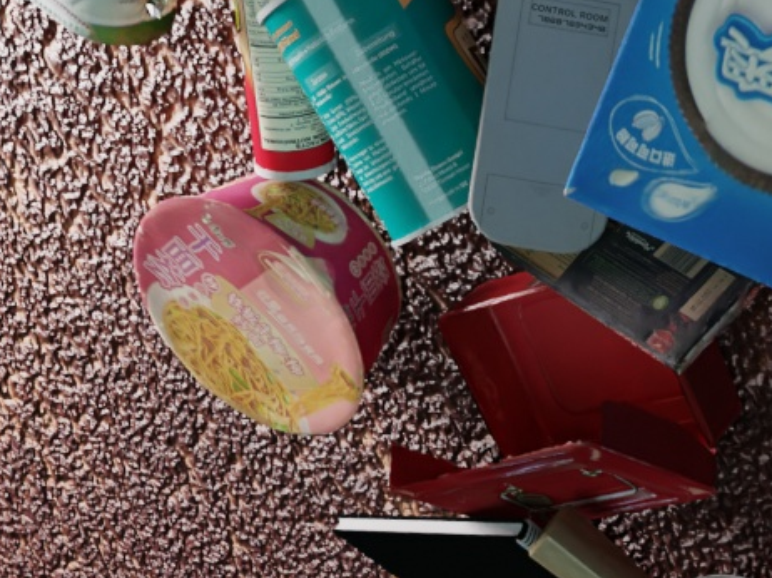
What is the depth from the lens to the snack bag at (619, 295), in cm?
81.9
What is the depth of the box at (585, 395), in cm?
89.5
